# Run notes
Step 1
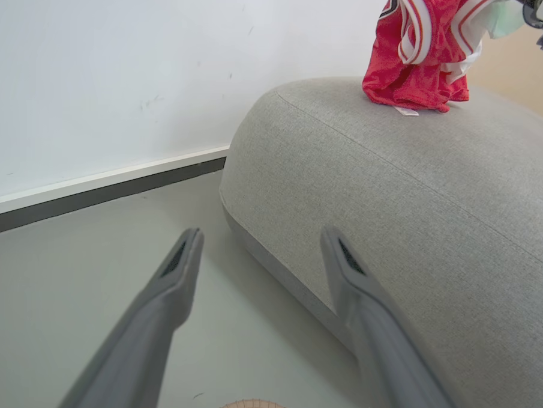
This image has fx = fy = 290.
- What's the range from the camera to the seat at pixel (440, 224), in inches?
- about 12.6 in
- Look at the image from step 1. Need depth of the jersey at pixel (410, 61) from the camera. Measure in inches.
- about 15.3 in
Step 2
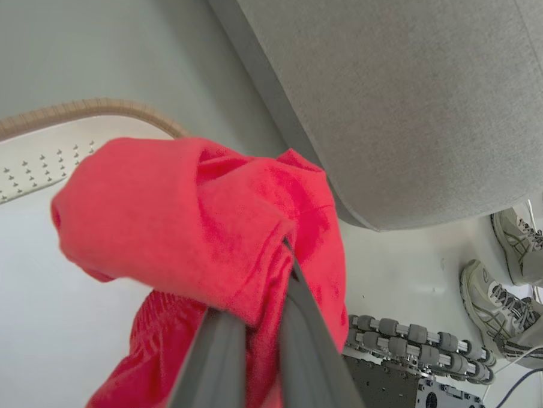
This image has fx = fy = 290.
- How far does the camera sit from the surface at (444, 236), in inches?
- about 28.1 in
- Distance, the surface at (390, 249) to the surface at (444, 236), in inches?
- about 8.3 in
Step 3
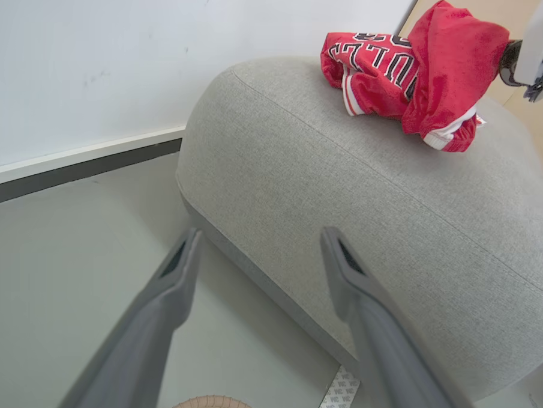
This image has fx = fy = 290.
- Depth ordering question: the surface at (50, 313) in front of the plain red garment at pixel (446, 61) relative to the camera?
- no
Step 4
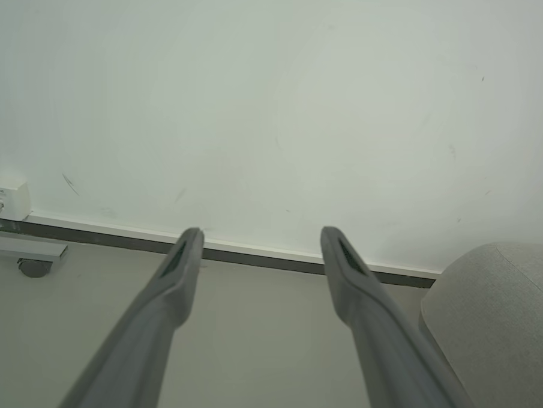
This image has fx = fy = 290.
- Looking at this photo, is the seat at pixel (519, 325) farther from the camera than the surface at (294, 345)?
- no
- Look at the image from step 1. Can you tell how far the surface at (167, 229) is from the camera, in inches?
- about 23.0 in
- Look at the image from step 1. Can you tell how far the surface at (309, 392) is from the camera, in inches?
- about 16.8 in
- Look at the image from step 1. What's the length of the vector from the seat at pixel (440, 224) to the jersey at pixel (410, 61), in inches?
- about 8.6 in
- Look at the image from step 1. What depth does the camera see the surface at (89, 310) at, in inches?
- about 16.3 in
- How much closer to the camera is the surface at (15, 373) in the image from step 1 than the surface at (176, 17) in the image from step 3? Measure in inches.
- 8.0 in
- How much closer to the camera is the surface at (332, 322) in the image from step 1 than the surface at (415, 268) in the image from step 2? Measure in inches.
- 7.4 in
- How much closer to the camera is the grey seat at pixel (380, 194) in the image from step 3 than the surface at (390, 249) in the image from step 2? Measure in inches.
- 10.6 in
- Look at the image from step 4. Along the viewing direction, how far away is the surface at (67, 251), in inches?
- about 27.4 in
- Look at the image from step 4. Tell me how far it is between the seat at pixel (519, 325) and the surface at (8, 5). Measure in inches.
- about 40.9 in
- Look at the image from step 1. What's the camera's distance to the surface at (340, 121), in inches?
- about 15.4 in
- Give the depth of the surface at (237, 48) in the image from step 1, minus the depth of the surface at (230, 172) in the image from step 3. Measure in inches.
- 8.1 in
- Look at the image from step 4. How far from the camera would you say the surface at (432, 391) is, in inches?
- about 2.1 in
